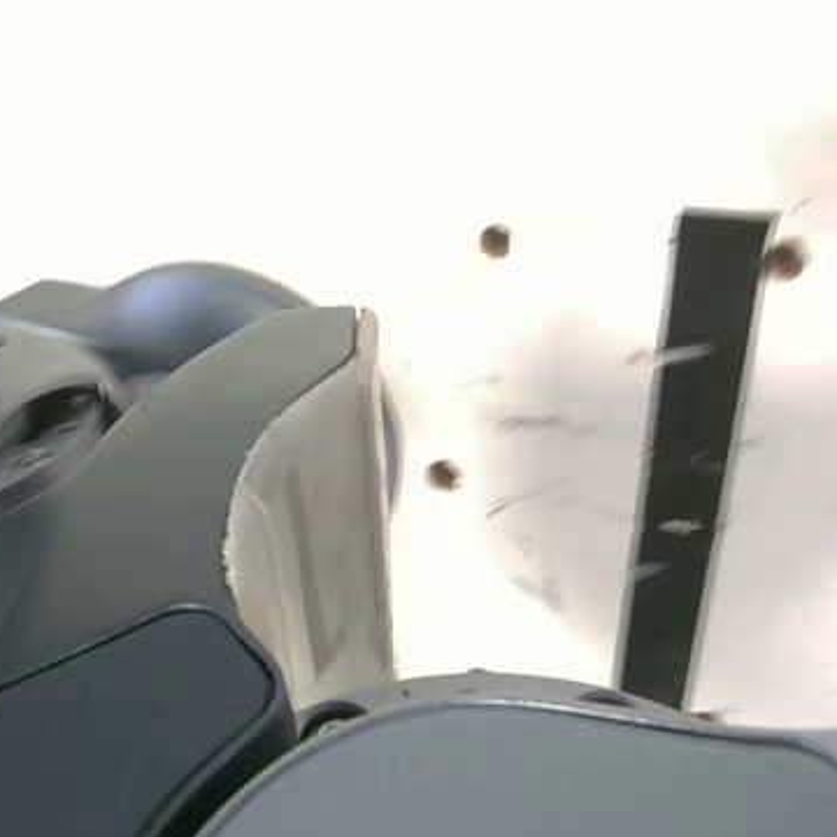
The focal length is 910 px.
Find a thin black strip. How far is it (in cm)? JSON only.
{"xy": [717, 245], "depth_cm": 20.3}
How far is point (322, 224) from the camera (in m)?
0.230
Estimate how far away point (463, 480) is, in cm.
24.9
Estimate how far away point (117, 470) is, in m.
0.090
